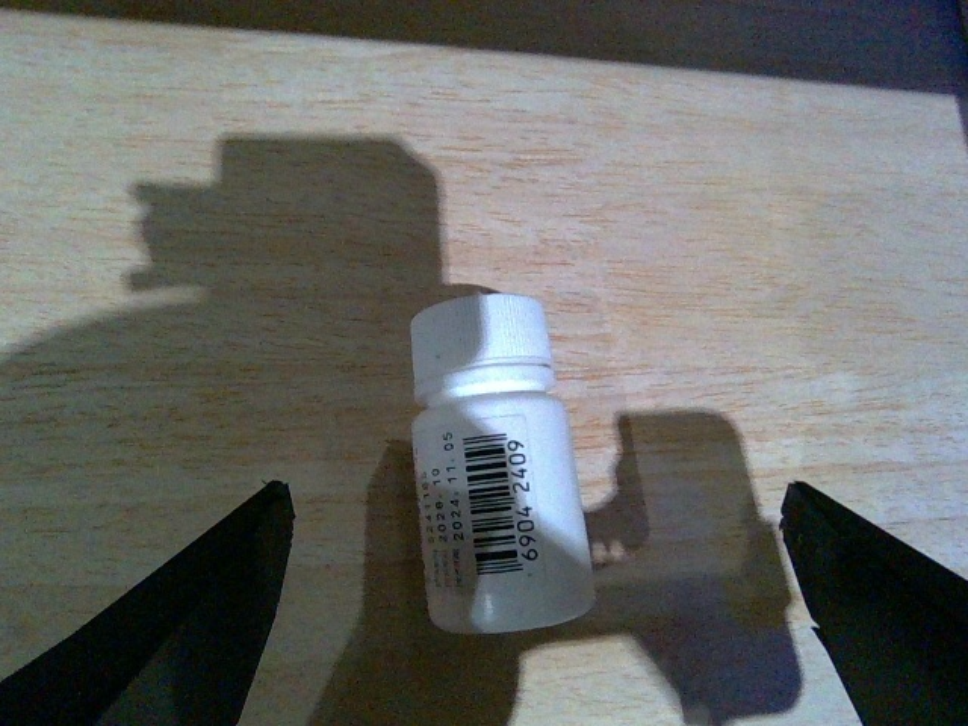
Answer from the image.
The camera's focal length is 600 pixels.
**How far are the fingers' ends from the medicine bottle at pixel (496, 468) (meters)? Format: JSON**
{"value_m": 0.010}

